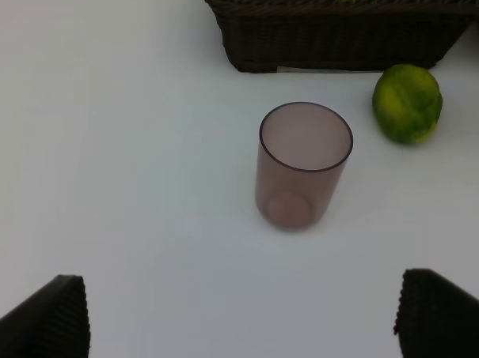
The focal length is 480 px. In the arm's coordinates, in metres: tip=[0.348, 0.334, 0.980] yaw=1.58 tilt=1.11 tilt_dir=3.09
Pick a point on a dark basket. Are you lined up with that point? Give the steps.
Dark basket: at (328, 38)
Where the gripper would land, going straight down: below the picture
Offset right in the picture ≈ 0.117 m
Offset up in the picture ≈ 0.352 m
Picture right, in the arm's axes = (cos(yaw), sin(yaw)) = (cos(1.58), sin(1.58)) = (-0.009, 1.000)
Picture up, in the arm's axes = (-sin(yaw), cos(yaw)) = (-1.000, -0.009)
Move = offset right × picture right + offset up × picture up = 0.117 × (-0.009, 1.000) + 0.352 × (-1.000, -0.009) = (-0.353, 0.114) m
New position = tip + move = (0.348, 0.334) + (-0.353, 0.114) = (-0.005, 0.448) m
Length of the move = √((-0.353)² + 0.114²) = 0.371 m
Lined up (within 0.02 m)? 0.371 ≥ 0.02, so no
